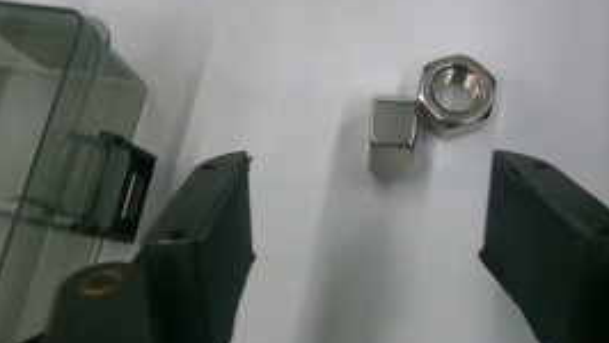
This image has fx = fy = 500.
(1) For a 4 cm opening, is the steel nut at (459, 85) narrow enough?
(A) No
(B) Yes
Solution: B
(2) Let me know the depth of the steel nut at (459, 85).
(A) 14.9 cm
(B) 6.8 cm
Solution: A
